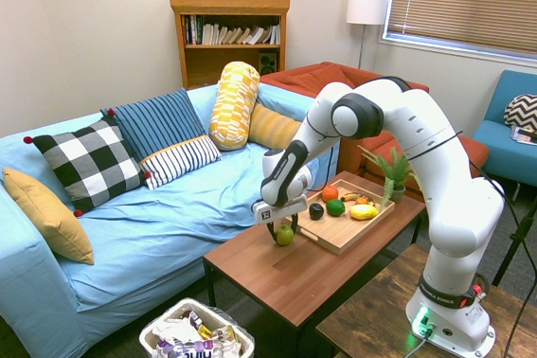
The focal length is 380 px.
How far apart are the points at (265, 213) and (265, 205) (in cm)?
3.4
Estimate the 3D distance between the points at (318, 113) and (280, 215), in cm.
46.9
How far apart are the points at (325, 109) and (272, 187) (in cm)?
28.9
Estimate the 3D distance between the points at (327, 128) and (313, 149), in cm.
7.0
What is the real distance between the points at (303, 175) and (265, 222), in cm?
24.5
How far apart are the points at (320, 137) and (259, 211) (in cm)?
40.0
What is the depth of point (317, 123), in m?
0.968
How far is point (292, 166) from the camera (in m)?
1.041
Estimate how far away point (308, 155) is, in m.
1.011
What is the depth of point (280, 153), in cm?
119.9
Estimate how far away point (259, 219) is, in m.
1.306
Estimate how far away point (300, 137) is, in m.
1.008
